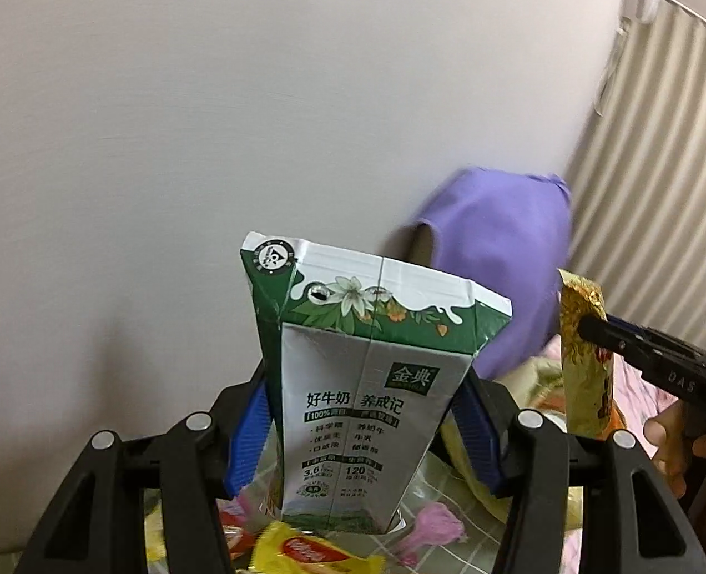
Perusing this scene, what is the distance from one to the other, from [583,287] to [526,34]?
1.143 ft

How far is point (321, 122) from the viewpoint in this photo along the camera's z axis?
194 millimetres

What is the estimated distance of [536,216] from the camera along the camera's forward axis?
1.649 ft

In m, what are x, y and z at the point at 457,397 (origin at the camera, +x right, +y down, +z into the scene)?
(0.031, 0.033, 0.095)

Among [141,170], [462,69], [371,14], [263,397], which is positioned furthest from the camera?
[462,69]

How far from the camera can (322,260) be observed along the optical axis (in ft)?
0.31

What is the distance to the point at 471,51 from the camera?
25.7 centimetres

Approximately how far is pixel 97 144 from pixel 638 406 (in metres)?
1.74

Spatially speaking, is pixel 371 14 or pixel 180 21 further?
pixel 371 14

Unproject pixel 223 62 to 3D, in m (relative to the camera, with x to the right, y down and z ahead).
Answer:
(-0.062, -0.105, 0.127)

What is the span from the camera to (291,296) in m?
0.09

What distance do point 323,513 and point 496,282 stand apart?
0.34m

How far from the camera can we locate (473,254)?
0.36 m

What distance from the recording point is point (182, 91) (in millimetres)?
122

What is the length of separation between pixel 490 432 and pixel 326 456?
0.200ft

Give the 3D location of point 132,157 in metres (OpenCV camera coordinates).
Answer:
(-0.100, -0.058, 0.123)

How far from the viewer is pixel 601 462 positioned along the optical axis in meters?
0.06

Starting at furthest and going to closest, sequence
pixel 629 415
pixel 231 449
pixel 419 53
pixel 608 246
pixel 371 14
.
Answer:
pixel 608 246, pixel 629 415, pixel 419 53, pixel 371 14, pixel 231 449

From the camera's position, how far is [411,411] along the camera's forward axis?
3.83 inches

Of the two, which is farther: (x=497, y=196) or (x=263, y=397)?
(x=497, y=196)

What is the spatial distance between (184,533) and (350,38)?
0.23 m

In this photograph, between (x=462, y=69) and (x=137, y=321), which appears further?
(x=462, y=69)

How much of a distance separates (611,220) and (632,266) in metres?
0.30
